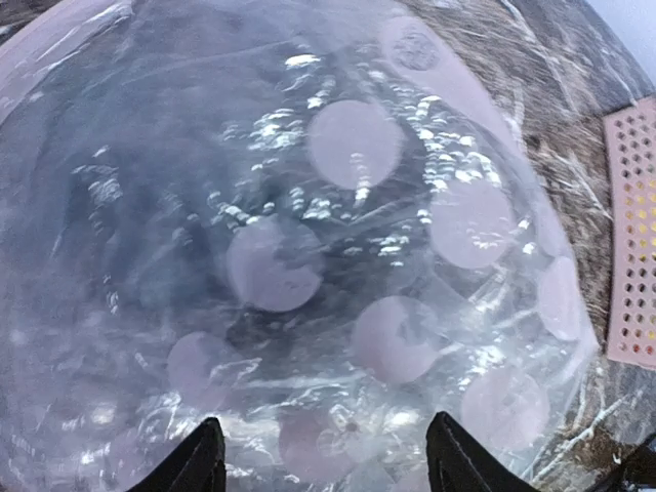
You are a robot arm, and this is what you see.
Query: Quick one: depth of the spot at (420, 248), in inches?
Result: 7.5 inches.
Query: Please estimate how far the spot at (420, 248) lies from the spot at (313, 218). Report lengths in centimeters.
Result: 6.5 centimeters.
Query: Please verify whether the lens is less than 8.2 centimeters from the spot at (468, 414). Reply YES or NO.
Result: NO.
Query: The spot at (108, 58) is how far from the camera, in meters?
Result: 0.134 meters.
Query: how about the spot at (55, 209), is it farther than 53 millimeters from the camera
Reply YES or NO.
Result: YES.
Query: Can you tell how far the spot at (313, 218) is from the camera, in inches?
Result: 6.6 inches.
